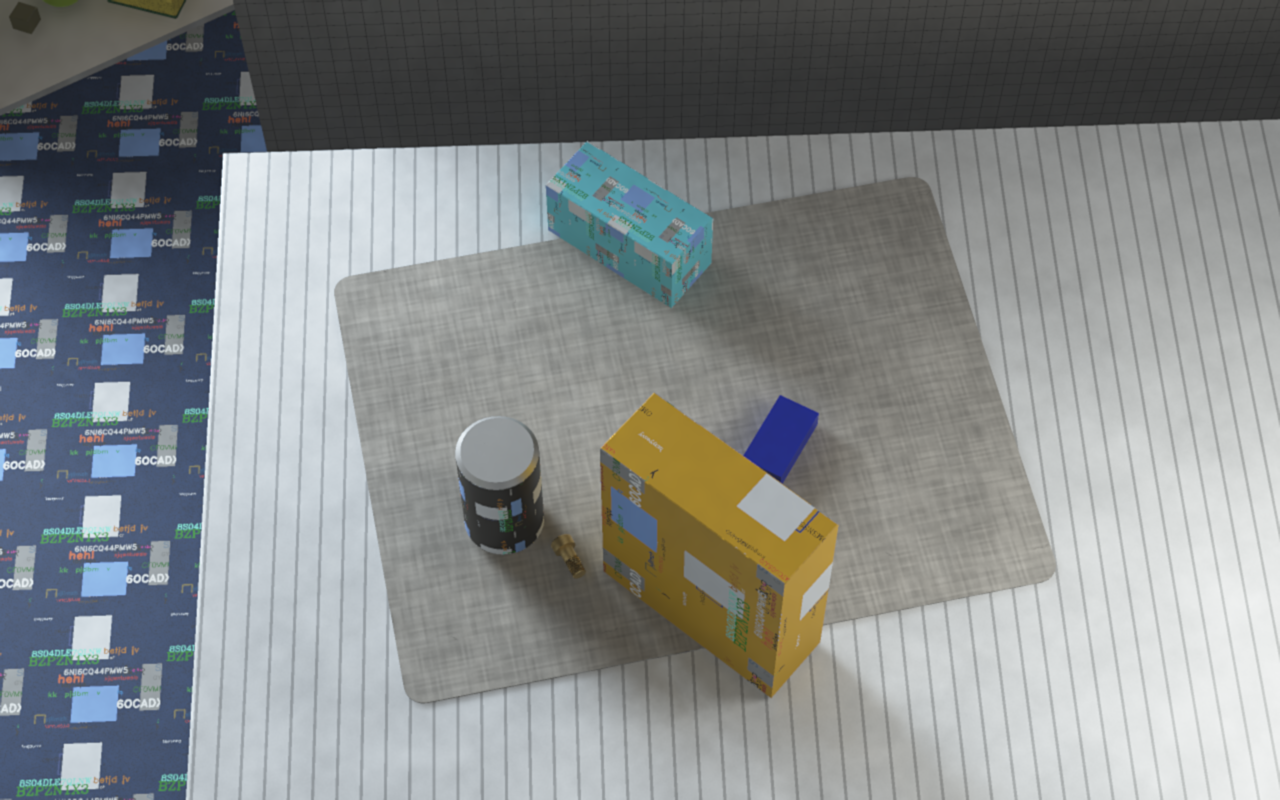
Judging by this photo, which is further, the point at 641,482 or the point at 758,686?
the point at 758,686

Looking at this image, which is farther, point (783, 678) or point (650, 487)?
point (783, 678)

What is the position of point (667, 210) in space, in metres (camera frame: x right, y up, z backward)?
(0.024, 0.163, -2.068)

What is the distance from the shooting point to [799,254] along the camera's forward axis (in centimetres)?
213.0

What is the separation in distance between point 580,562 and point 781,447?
0.644ft

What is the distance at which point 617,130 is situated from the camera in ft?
8.396

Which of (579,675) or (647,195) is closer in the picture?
(579,675)

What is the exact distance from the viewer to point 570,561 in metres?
1.961

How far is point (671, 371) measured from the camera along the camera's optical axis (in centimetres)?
206.9

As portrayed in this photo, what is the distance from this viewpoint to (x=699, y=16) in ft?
7.878

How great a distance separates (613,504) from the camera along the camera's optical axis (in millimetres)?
1853

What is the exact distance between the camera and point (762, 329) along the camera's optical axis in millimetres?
2090

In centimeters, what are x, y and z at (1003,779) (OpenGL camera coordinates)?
(28.5, -29.7, -188.3)

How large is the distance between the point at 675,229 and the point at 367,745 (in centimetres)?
51.1

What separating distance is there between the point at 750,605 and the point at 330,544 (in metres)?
0.385

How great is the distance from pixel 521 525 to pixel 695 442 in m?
0.211

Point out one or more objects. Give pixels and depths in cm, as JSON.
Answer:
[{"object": "can", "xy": [500, 484], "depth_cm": 187.6}, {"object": "bolt", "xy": [568, 554], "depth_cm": 196.4}]

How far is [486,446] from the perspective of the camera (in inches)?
74.49
